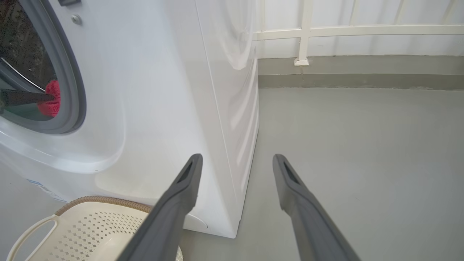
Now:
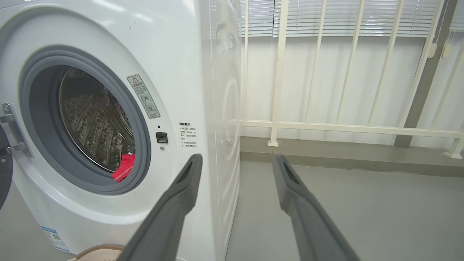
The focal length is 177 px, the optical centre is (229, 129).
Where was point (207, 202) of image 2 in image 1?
[194, 135]
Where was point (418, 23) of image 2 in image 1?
out of view
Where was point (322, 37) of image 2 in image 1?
out of view
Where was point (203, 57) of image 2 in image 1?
out of view
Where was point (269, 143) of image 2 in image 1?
[296, 62]
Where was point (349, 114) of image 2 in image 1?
[414, 8]
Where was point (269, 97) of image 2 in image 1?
out of view
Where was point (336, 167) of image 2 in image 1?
[386, 87]
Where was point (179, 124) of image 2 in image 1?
out of view
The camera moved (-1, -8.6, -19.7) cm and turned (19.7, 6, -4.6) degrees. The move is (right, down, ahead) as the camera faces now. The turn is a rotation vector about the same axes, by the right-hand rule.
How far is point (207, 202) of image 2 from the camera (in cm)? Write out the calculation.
Match in image 1: (194, 135)
Lens distortion: small
Without the rotation = (194, 135) rotated by (-19.7, -6, 4.6) degrees = (168, 196)
Shift in x = 168 − 207 = -39 px
Pixels from centre = 168 − 229 = -61 px
Depth = (focal length × move right − pixels from centre × move ahead) / shift = (177 × (-1) − (-61) × (-19.7)) / (-39) = (-177 − 1201.7) / (-39) = -1378.7 / (-39) = 35.4 cm
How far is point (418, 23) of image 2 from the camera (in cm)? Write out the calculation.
Match in image 1: out of view, so can't triangulate
Depth ≈ 78.9 cm
